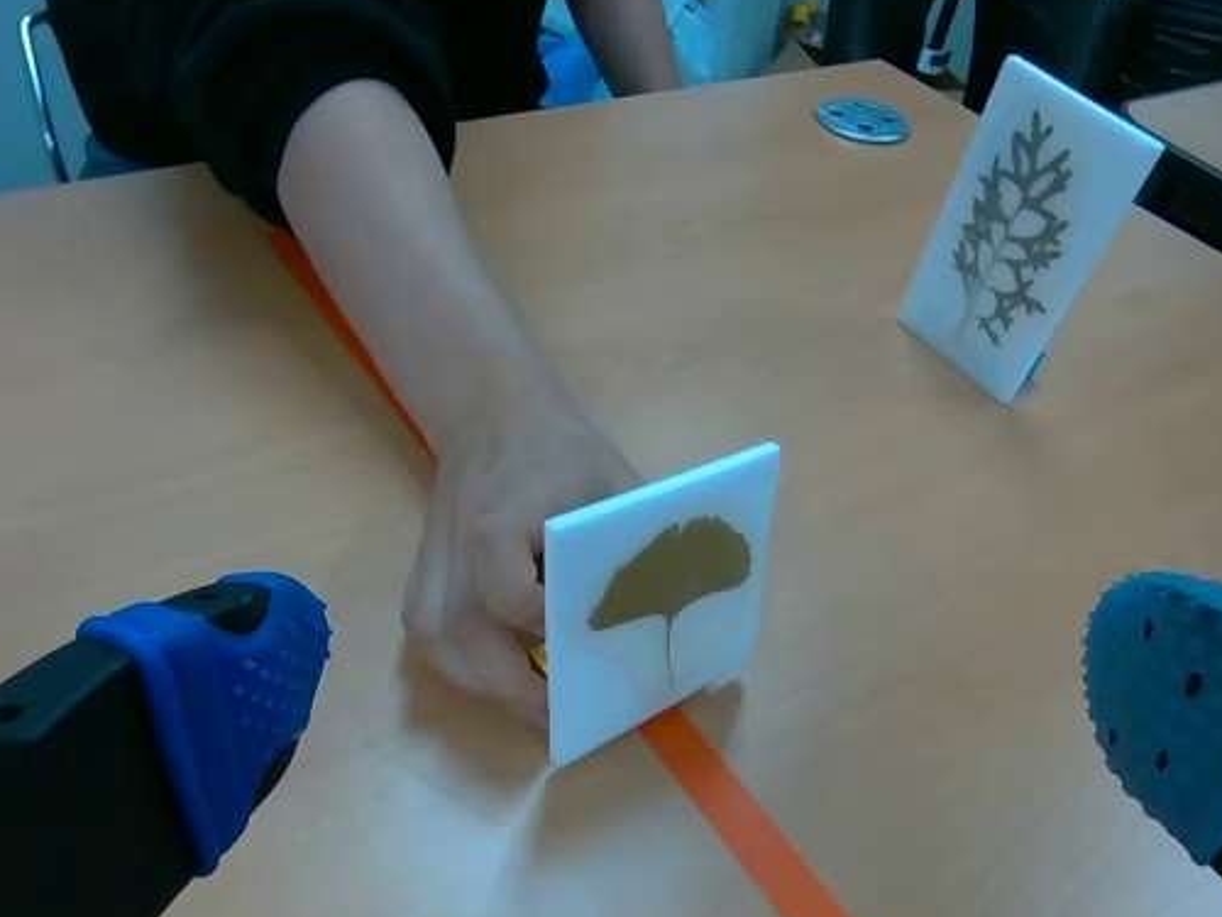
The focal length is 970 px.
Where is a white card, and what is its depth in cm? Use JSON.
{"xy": [1054, 167], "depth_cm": 45.0}
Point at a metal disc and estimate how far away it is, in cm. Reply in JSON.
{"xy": [854, 118], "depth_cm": 72.2}
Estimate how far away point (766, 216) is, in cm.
61.2
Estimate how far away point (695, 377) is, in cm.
49.3
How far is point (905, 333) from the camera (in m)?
0.546
